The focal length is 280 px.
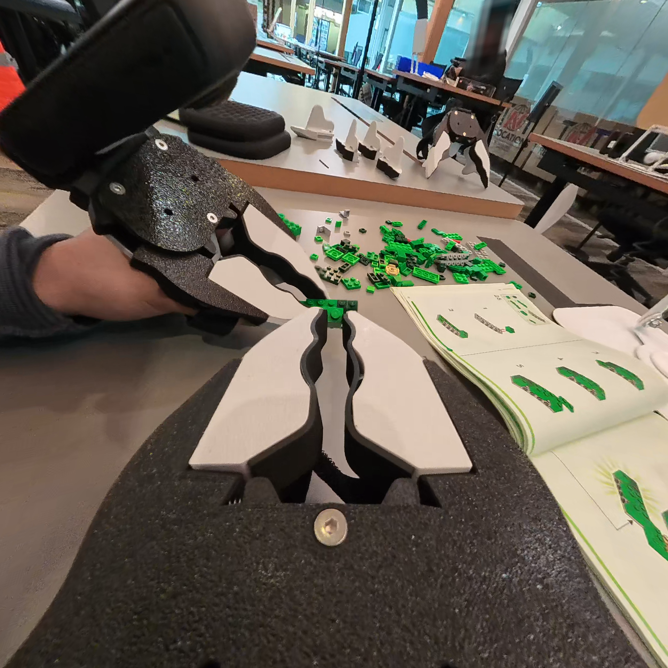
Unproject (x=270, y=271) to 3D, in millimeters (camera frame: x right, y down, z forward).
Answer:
(-47, -46, 207)

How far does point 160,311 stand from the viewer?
6.70 inches

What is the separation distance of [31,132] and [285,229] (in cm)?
12.4

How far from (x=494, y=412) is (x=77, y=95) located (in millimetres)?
280

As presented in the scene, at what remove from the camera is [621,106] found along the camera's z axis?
314.2cm

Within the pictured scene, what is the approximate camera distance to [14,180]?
151.0 centimetres

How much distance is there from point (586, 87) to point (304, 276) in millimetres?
5388

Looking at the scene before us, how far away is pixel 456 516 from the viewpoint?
5.5 centimetres

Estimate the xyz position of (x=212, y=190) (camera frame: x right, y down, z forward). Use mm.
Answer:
(-70, -82, 161)

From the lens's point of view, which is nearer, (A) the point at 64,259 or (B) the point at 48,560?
(B) the point at 48,560

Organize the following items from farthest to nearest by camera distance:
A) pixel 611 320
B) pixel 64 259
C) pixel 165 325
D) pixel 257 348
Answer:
pixel 611 320 → pixel 165 325 → pixel 64 259 → pixel 257 348

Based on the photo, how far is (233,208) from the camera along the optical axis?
175 millimetres

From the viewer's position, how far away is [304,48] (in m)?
4.70

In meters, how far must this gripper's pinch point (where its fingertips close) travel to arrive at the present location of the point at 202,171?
0.11

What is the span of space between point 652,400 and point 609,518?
0.12 m

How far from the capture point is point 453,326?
0.919 ft

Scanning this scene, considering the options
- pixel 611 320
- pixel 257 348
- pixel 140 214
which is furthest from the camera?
pixel 611 320

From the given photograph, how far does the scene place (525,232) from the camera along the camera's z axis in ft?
1.77

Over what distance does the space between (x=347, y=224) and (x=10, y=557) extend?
1.330 feet

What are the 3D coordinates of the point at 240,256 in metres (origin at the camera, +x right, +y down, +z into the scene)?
(-0.056, -0.046, 0.167)

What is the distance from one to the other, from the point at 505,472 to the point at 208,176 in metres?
0.19

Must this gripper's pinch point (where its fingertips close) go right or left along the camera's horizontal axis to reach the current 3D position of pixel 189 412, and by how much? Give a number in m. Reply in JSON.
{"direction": "left", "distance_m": 0.039}

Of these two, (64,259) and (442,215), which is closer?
(64,259)

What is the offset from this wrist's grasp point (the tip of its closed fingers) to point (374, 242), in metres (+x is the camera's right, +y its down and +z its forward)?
(0.055, -0.113, 0.235)

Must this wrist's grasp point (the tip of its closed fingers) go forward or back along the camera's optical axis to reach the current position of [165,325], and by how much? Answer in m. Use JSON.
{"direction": "forward", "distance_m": 0.067}

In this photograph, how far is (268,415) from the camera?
0.07m

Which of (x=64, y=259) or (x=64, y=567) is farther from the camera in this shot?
(x=64, y=259)
